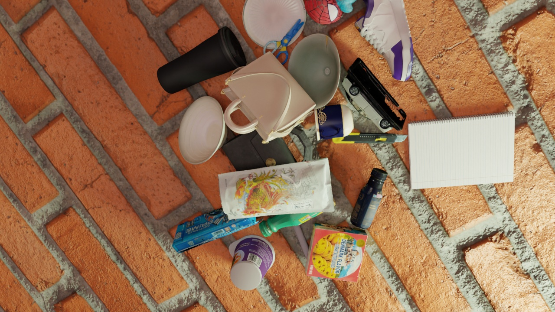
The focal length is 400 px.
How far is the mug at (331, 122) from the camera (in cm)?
96.8
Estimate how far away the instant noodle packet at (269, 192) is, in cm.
96.4
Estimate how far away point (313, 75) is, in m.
0.923
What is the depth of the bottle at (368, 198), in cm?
102.7
